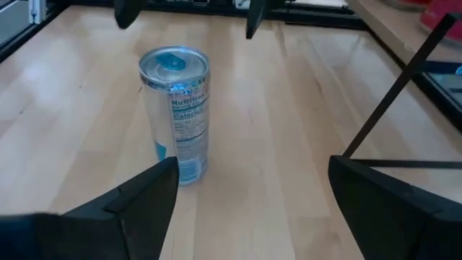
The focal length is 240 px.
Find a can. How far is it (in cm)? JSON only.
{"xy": [174, 66], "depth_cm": 17.4}
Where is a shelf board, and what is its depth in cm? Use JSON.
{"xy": [393, 22], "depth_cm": 22.5}
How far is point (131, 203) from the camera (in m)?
0.066
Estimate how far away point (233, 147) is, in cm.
29.3
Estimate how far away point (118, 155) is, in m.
0.270
